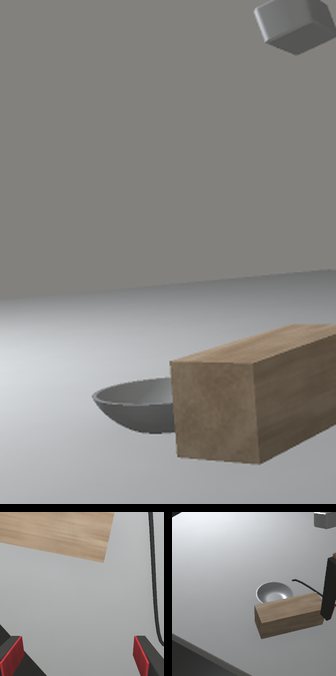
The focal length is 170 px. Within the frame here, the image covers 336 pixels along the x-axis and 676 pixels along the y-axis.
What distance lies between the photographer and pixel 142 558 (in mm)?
226

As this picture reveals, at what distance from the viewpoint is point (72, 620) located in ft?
0.852

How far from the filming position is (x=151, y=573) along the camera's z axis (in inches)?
9.00

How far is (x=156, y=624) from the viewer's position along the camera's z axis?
0.815 feet

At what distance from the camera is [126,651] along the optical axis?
27.0 centimetres

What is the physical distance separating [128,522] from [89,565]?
0.075 m

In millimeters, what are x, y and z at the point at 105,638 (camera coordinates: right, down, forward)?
(37, 70, 265)

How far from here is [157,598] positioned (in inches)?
9.49

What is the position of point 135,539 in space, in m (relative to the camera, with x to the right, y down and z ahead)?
(0.070, -0.072, 0.219)

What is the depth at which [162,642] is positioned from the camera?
25.6cm

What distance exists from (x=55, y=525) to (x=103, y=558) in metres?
0.058

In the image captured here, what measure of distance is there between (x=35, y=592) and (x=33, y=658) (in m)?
0.115

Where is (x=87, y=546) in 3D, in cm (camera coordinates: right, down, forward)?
(0.6, -4.9, 17.4)

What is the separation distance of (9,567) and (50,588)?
0.208 feet

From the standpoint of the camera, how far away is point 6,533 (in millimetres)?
175

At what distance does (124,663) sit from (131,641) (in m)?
0.044

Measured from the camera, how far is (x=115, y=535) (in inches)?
8.64

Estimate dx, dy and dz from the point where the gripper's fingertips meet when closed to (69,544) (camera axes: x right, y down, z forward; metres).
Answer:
(-0.010, -0.091, 0.043)

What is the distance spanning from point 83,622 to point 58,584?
70 millimetres
